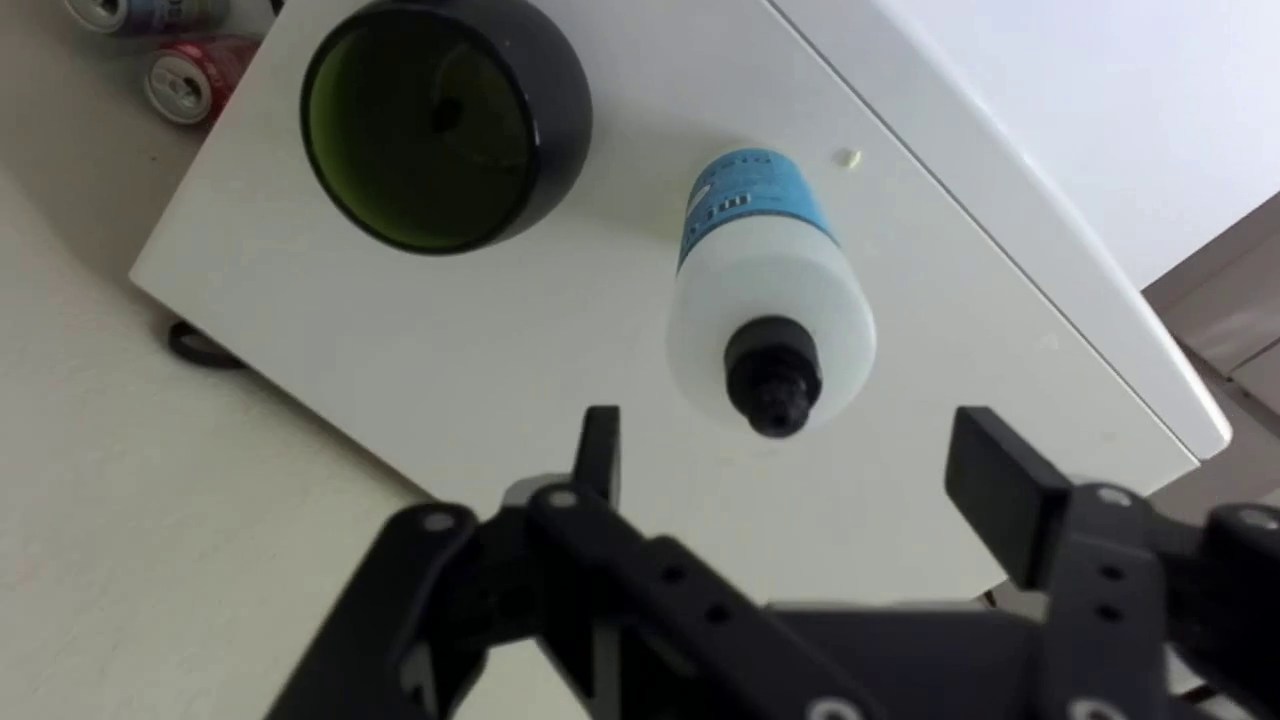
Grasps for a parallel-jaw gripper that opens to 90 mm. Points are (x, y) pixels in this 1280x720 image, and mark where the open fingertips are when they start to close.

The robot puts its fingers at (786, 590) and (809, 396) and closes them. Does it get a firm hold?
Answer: No

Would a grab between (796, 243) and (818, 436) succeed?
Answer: Yes

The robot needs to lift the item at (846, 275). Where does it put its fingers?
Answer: [[659, 401], [895, 305]]

